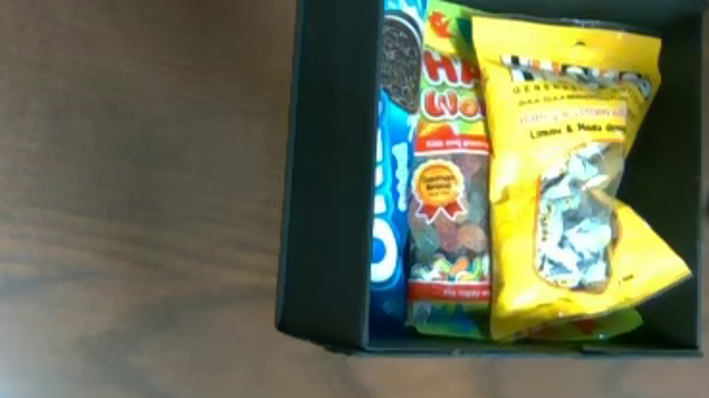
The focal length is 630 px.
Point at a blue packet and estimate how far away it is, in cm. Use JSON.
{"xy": [406, 0], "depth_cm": 29.2}
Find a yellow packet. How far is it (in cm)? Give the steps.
Location: (585, 262)
Endpoints: (573, 26), (590, 316)
Size in the image = sqrt((590 - 573)**2 + (316 - 26)**2) = 290 px
Real size ~ 15.1 cm
Depth = focal length * real size / size in the image = 630 * 15.1 / 290 = 32.8 cm
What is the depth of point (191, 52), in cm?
29.9
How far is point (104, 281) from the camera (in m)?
0.278
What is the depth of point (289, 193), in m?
0.312
